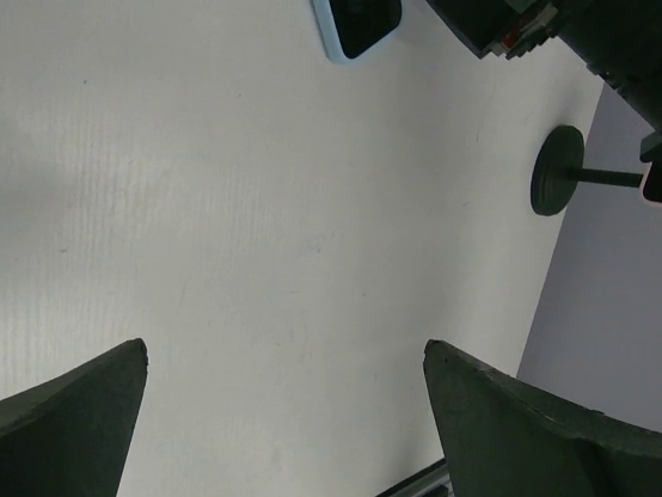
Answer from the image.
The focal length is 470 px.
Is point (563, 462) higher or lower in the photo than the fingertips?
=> Lower
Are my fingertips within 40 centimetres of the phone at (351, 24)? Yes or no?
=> Yes
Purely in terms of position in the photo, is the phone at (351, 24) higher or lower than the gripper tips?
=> Higher
